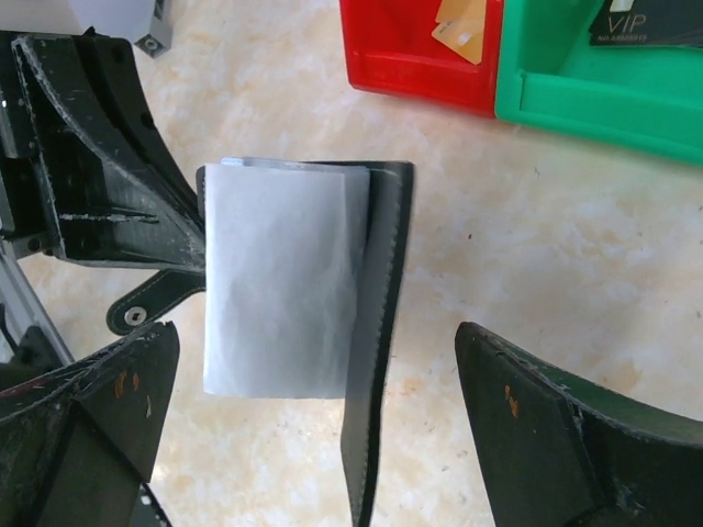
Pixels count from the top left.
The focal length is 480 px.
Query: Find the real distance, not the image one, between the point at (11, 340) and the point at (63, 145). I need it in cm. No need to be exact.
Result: Approximately 46 cm.
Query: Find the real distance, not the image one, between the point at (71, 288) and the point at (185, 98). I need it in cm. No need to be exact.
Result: Approximately 26 cm.
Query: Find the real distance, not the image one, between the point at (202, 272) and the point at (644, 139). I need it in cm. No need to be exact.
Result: Approximately 22 cm.
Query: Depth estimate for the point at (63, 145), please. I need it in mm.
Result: Depth: 199 mm.
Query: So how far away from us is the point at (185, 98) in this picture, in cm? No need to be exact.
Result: 52 cm from the camera.
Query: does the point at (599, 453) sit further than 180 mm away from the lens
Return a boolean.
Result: false
